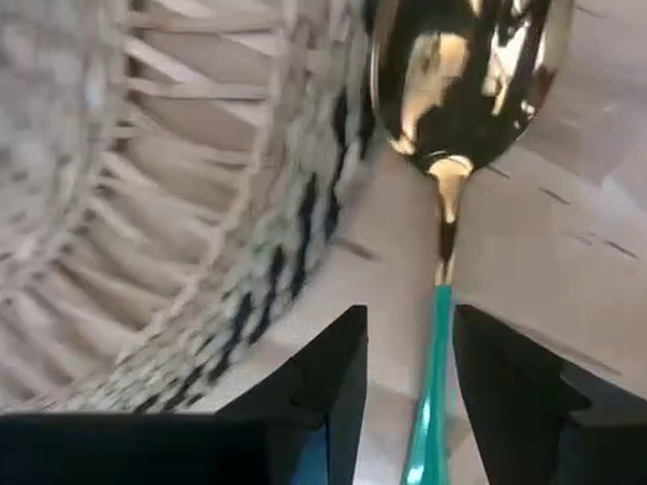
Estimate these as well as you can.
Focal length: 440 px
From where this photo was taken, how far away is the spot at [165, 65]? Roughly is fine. It's 11 centimeters away.
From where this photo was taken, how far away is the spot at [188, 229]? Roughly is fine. It's 13 centimeters away.
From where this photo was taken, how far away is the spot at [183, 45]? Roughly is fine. It's 11 centimeters away.
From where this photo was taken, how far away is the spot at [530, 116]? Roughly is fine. It's 10 centimeters away.
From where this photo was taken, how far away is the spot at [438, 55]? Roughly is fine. It's 10 centimeters away.
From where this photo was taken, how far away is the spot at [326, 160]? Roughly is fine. It's 11 centimeters away.
